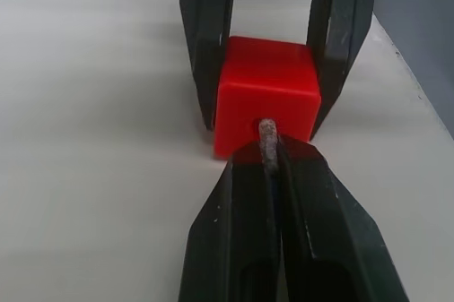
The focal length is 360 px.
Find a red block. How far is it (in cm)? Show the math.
Position in the image: (266, 91)
Endpoints: (218, 96), (319, 106)
Span in pixels = √((319 − 218)² + (106 − 96)²) = 101 px
Actual span ≈ 3.1 cm
Depth = focal length × actual span / span in pixels = 360 × 3.1 / 101 = 11.0 cm
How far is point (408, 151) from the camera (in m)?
0.132
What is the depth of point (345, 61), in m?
0.110
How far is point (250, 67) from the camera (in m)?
0.112
